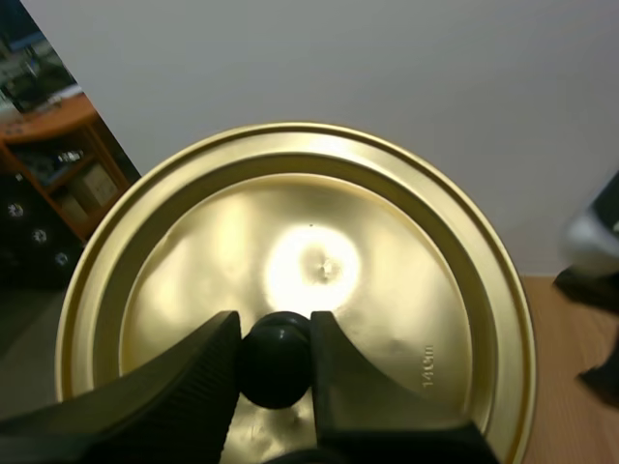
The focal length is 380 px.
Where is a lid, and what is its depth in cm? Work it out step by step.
Location: (302, 217)
Endpoints: (87, 247), (527, 309)
Size in the image = sqrt((527 - 87)^2 + (309 - 247)^2) = 444 px
Physical size ≈ 17.7 cm
Depth = focal length * physical size / size in the image = 380 * 17.7 / 444 = 15.1 cm
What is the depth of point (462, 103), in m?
0.34
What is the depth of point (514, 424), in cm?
13.2
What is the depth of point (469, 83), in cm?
32.7
